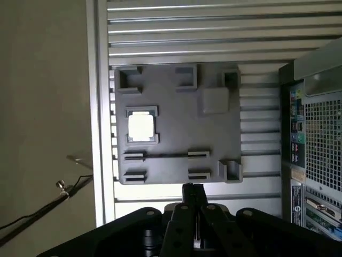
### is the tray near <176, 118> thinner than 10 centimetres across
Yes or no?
No

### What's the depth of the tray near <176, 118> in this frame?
~36.5 centimetres

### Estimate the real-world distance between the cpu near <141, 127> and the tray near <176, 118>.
~6.2 centimetres

